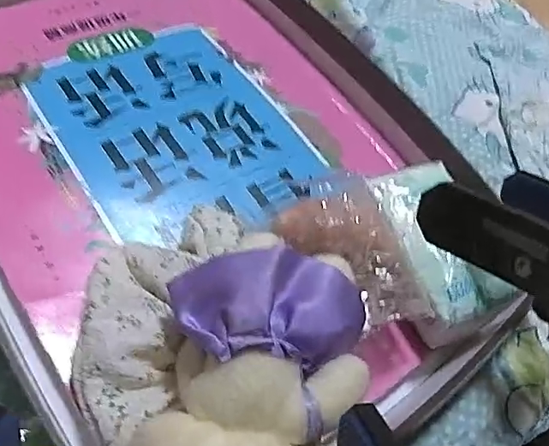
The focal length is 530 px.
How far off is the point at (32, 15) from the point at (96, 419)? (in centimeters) 23.1 centimetres
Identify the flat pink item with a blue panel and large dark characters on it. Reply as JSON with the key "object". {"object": "book"}
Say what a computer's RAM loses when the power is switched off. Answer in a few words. Its stored data
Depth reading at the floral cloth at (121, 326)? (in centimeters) 16.7 centimetres
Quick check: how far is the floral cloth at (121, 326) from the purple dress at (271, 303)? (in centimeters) 5.4 centimetres
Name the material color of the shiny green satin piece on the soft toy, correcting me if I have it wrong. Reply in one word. Purple
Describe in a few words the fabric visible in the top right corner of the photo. Pale blue-green patterned cloth
